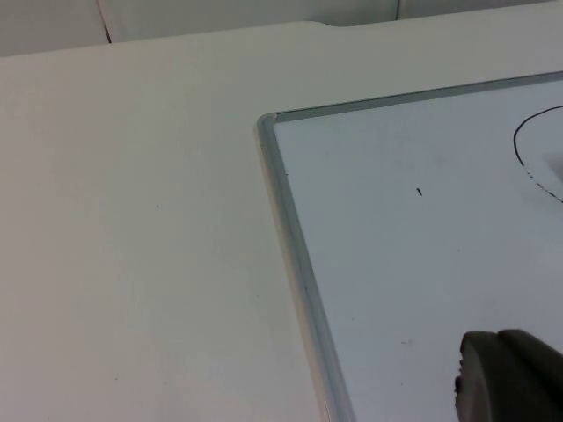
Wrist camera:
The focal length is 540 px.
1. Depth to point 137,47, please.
~698 millimeters
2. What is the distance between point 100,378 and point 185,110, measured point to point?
~322 millimeters
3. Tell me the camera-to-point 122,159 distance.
~559 millimeters
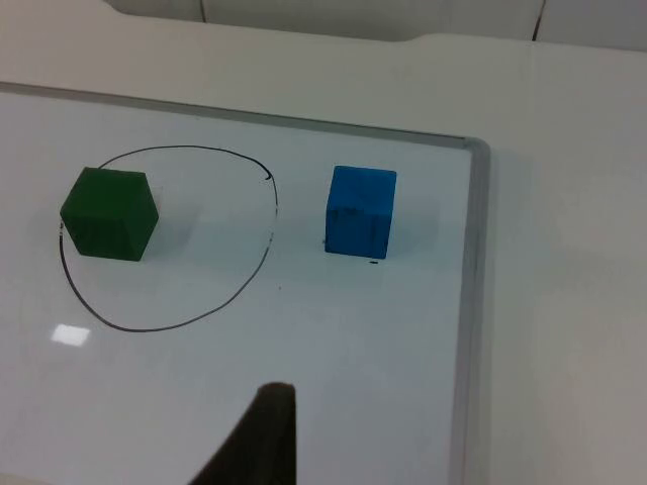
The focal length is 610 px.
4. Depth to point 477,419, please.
~398 millimeters
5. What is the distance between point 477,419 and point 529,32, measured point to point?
~487 millimeters
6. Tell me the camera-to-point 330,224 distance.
~463 millimeters
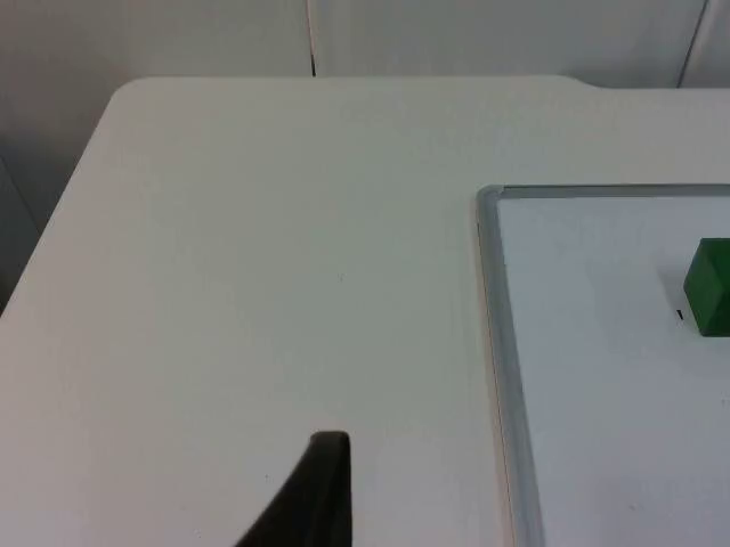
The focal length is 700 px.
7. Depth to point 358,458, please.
~437 millimeters
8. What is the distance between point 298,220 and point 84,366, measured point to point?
~206 millimeters
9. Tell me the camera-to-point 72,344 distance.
~503 millimeters
